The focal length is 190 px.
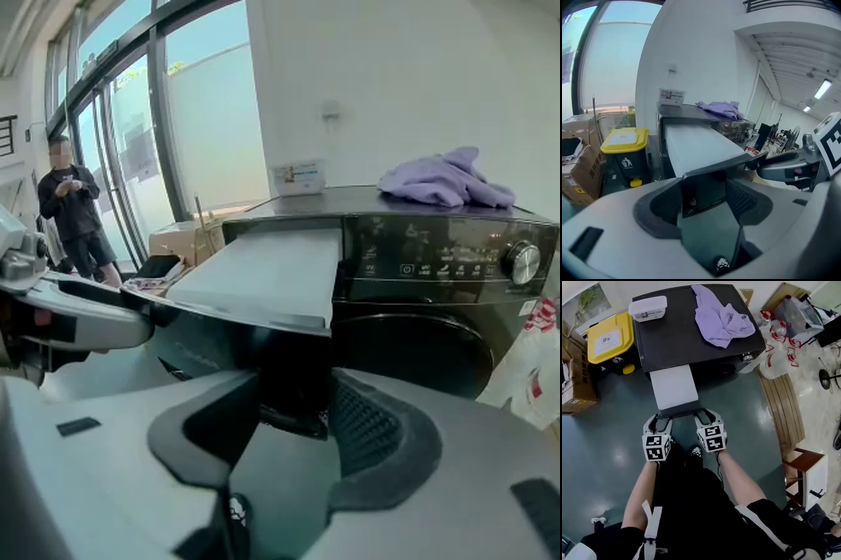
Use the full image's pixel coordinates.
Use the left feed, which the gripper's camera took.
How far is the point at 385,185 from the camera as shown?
0.994ft

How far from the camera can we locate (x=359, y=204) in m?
0.260

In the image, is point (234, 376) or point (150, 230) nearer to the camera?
point (234, 376)

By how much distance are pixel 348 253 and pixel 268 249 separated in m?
0.109

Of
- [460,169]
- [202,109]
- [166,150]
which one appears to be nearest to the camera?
[460,169]

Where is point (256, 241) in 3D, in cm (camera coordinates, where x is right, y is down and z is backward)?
(-3.3, -5.2, -25.7)

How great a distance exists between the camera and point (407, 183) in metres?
0.239

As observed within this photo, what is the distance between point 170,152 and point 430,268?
1.887 m

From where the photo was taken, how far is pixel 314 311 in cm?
13.6

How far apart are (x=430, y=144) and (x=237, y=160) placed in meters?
1.208

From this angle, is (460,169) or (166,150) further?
(166,150)

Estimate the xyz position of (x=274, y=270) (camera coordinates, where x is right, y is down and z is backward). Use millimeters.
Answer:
(-5, -10, -180)

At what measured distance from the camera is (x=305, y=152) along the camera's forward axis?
0.867m

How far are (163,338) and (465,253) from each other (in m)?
0.355

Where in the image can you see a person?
[75, 214]

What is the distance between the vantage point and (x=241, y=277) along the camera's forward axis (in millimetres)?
178

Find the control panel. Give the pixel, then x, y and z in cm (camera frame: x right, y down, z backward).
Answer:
(450,258), at (22.4, -2.8, -19.7)

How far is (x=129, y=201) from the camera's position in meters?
1.690

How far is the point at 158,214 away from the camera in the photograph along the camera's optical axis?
1.677 m
